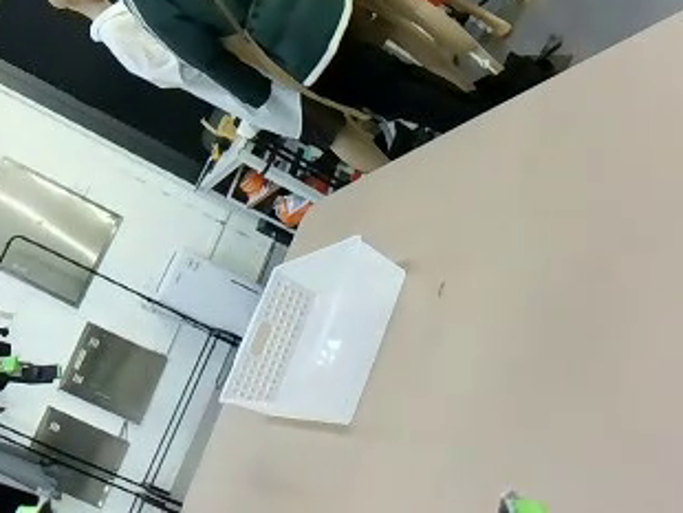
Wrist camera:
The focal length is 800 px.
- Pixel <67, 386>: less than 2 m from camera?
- No.
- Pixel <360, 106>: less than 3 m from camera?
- Yes.
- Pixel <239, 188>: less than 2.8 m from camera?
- No.
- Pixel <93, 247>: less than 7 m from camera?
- Yes.
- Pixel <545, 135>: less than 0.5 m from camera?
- No.
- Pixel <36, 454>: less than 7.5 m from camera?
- Yes.
